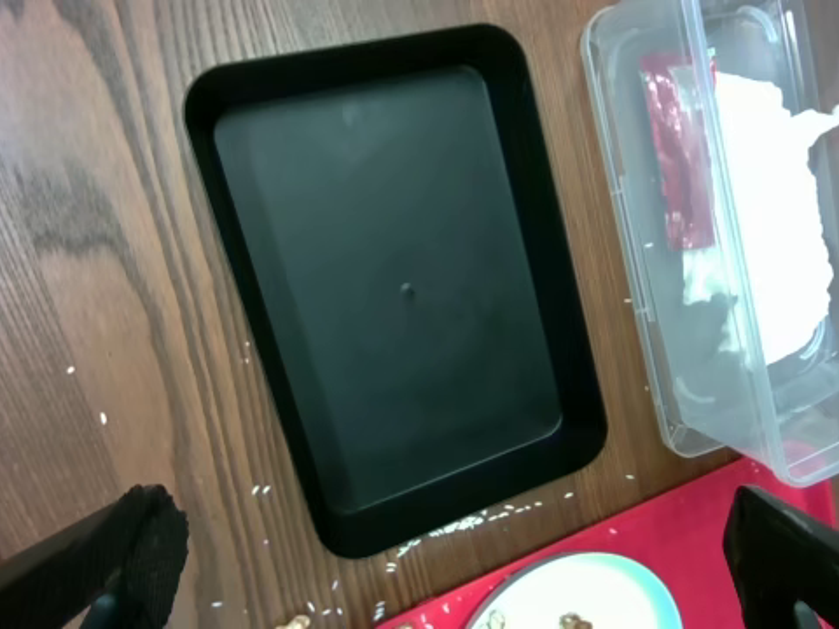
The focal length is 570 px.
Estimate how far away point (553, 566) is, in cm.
39.2
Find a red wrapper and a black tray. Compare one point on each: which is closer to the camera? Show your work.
Red wrapper: pixel (666, 69), depth ~ 38.2 cm
Black tray: pixel (371, 151), depth ~ 33.9 cm
Compare the depths: 33.9 < 38.2
Closer to the camera: black tray
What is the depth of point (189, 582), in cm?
32.7
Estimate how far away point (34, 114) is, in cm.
28.6
